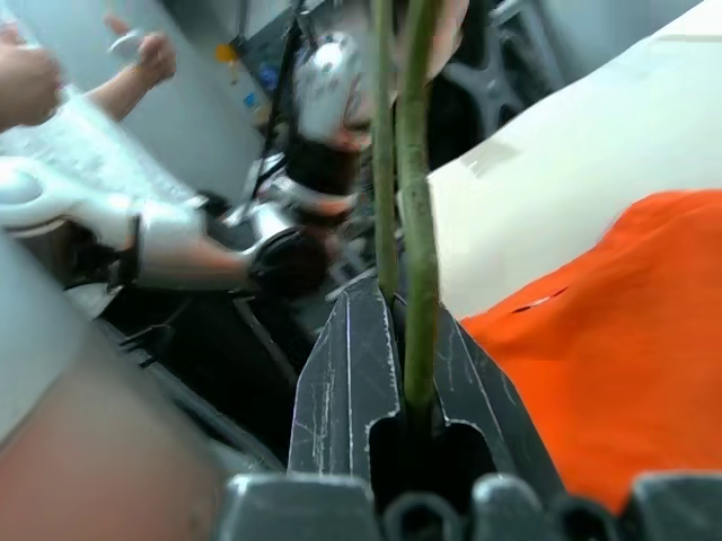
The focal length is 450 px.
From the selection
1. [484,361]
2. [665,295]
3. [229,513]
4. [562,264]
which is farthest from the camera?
[562,264]

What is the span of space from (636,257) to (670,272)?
0.89 inches

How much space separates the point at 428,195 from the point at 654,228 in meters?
0.28

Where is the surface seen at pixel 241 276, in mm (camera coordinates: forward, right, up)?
(342, -88, -6)

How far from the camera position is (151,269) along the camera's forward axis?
312mm

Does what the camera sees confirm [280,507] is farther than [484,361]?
No

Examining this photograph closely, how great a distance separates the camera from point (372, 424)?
56 millimetres

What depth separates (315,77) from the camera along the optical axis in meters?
0.27

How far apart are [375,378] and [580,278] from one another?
0.26 m

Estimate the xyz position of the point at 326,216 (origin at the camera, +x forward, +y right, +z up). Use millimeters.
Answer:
(336, -23, 39)

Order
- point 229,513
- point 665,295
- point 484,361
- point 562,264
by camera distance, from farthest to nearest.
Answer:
1. point 562,264
2. point 665,295
3. point 484,361
4. point 229,513

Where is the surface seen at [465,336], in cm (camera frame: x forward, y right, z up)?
(7.0, 1.7, -1.1)

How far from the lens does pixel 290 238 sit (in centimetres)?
33.9

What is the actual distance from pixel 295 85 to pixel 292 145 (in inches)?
1.54

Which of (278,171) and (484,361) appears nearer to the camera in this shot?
(484,361)

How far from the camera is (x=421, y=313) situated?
63 millimetres

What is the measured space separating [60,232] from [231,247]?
11.1 cm

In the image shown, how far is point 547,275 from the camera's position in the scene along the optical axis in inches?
12.73

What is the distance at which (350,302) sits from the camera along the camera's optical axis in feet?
0.25

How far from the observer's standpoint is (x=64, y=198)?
0.878 feet

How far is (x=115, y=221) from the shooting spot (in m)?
0.29

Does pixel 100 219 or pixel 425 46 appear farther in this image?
pixel 100 219

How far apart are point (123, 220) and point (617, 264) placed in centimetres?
31.2
